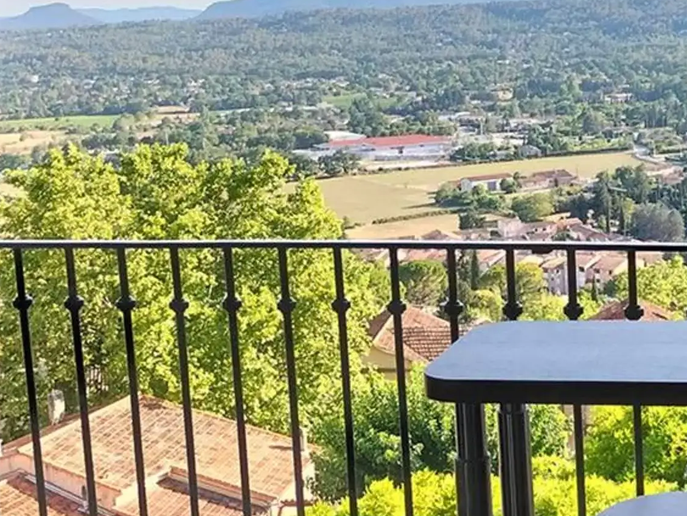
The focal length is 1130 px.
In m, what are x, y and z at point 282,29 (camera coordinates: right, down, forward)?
(-0.73, -2.81, 14.13)

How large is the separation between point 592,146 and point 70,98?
6.49 m

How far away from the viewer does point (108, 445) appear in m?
16.2

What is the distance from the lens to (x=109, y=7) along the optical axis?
16950mm

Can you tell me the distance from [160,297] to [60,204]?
1.87 m

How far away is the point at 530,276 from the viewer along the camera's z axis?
32.1ft

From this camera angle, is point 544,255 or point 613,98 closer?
point 544,255

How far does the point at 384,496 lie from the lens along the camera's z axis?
13.4m

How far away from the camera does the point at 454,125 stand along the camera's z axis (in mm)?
11381

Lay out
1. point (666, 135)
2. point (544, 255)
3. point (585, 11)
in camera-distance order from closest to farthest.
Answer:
point (544, 255) < point (666, 135) < point (585, 11)

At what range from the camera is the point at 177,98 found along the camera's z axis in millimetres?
14269

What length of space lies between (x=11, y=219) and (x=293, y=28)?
5462 mm

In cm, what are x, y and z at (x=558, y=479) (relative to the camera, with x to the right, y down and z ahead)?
(251, 258, 1313)

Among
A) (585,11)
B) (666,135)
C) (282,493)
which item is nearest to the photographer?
(666,135)

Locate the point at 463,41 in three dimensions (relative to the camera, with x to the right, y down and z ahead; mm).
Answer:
(1301, -2357, 12217)

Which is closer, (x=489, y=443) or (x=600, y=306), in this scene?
(x=489, y=443)

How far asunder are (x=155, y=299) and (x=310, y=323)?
2138 millimetres

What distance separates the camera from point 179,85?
46.6ft

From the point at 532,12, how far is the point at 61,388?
33.6 ft

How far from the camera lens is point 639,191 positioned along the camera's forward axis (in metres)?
9.98

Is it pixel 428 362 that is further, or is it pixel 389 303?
pixel 389 303

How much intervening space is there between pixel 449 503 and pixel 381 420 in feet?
8.46

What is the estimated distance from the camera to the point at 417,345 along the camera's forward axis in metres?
9.63
